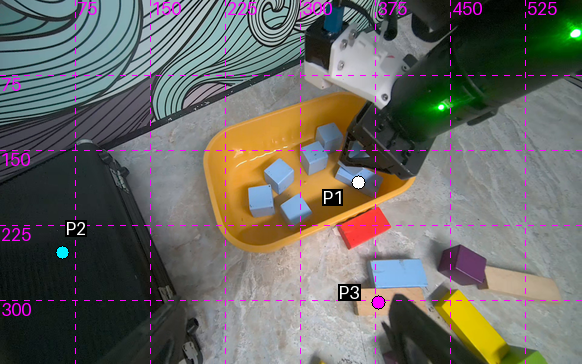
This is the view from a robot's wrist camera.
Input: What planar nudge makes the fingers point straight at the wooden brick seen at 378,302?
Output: right 10.1 centimetres / down 12.2 centimetres
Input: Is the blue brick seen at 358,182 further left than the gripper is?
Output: no
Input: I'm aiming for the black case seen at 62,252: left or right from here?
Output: left
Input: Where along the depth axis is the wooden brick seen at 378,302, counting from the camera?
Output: 22.6 centimetres
